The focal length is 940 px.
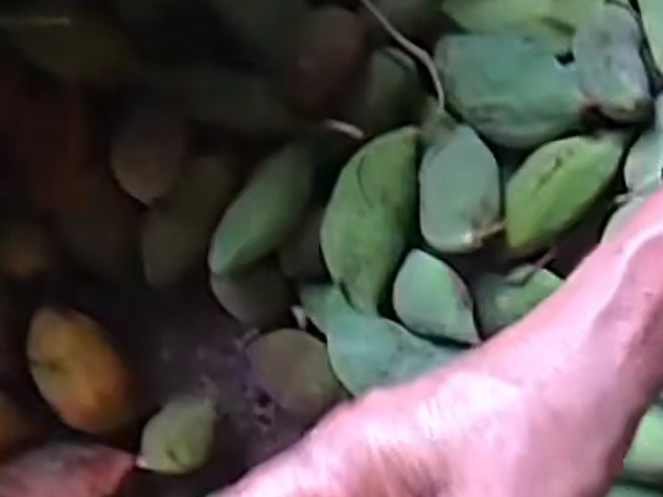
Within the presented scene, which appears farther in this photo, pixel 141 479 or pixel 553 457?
pixel 141 479

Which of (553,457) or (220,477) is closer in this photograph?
(553,457)

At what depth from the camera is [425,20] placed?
0.433 m

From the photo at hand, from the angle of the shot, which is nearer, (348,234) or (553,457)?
(553,457)

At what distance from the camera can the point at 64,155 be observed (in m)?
0.422

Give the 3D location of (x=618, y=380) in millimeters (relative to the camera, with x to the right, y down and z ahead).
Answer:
(75, 34, 253)

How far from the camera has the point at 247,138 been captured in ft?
1.432

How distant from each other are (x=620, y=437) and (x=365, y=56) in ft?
0.740

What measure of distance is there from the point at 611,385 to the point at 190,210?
225 millimetres

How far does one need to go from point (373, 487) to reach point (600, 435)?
61 millimetres

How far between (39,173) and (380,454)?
237mm

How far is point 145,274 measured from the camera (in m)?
0.426

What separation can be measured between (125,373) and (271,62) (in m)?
0.155

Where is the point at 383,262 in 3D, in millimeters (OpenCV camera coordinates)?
(22, 6, 401)

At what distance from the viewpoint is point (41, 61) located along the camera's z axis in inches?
16.24

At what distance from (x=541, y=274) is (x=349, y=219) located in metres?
0.083

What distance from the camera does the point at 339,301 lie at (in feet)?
1.319

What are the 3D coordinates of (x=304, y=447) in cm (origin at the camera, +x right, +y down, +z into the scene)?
(-0.8, 5.6, 27.1)

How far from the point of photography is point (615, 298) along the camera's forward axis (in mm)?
257

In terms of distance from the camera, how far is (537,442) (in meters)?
0.249

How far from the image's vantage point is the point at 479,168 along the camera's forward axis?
0.398 metres
